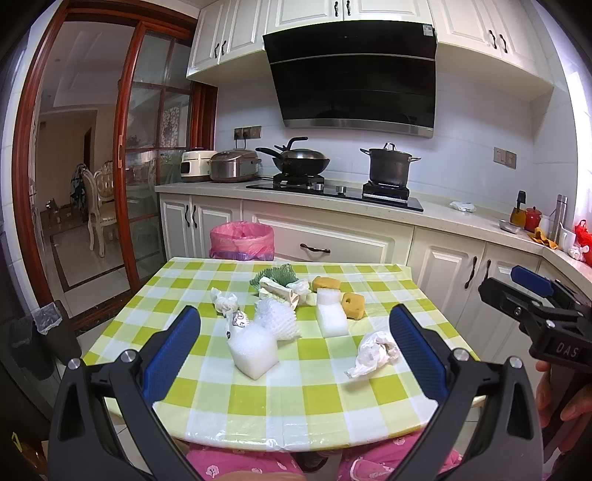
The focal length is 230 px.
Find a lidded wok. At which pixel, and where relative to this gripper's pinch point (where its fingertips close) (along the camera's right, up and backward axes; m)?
[302,159], offset (0.033, 0.430, -0.891)

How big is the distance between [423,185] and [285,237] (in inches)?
33.56

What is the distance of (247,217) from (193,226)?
421mm

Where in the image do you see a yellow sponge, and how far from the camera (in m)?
(352, 305), 0.484 m

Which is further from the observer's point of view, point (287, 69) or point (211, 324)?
point (287, 69)

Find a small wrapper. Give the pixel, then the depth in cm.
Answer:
[238,319], 37.3 cm

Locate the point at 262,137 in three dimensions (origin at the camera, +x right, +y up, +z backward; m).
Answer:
(-0.233, 0.761, -1.498)

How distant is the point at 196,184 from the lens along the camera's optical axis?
1.248 m

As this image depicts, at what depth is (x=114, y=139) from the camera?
101.5cm

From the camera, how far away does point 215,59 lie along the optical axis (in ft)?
3.519

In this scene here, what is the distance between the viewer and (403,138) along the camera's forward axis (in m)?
1.110

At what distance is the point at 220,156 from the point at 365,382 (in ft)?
4.455

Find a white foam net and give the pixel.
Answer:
(276, 319)

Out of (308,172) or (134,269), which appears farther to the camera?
(134,269)

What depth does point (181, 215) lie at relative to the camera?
125.4cm

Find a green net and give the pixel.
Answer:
[277, 276]

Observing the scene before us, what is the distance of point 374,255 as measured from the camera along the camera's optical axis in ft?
2.674

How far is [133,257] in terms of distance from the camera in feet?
4.368

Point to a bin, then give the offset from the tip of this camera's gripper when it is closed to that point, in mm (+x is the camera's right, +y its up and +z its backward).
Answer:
(242,239), offset (-172, 48, -610)

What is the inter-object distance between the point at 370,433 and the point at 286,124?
1517mm

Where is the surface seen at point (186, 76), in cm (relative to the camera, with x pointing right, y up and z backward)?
(-80.5, 123.9, -121.5)

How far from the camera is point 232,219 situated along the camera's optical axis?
42.40 inches

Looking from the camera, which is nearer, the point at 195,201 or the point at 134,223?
the point at 195,201
